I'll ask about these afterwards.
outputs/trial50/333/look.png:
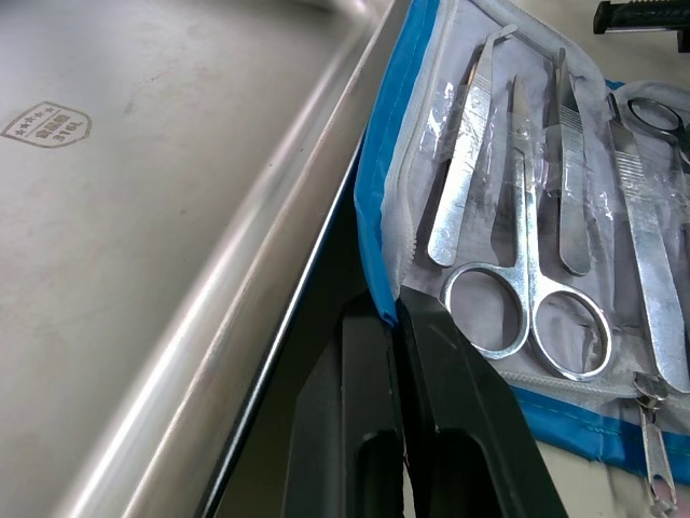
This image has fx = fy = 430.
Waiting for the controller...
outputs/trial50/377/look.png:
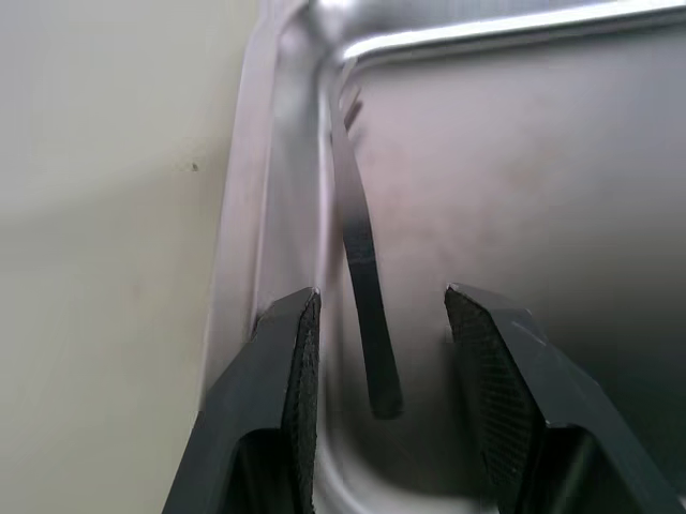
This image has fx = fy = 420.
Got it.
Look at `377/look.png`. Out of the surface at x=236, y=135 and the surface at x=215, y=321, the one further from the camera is the surface at x=236, y=135.
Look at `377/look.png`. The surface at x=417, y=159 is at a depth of 13.2cm.
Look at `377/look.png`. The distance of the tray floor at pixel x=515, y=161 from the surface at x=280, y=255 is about 7.7cm.
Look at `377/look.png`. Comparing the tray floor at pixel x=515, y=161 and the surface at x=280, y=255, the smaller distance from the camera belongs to the surface at x=280, y=255.
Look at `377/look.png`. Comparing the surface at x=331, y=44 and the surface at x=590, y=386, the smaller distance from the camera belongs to the surface at x=590, y=386.
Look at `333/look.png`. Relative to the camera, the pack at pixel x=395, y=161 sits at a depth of 11.0cm.
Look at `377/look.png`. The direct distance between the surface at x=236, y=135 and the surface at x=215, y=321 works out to 5.6cm.
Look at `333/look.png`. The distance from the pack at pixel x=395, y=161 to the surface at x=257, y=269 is 4.4cm.
